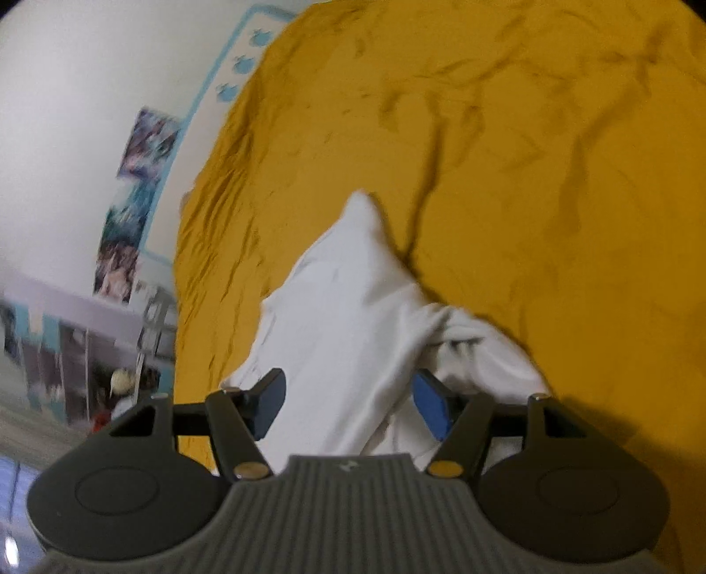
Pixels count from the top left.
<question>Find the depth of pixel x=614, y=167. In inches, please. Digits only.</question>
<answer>4.1</answer>
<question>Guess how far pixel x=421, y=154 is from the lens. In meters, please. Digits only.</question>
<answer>0.249</answer>
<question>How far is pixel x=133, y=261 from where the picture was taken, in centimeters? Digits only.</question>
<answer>184.3</answer>
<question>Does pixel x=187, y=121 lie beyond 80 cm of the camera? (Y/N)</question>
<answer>Y.</answer>
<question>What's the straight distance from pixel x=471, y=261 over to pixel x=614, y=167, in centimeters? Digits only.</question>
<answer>9.7</answer>
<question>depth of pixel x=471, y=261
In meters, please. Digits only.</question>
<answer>0.175</answer>
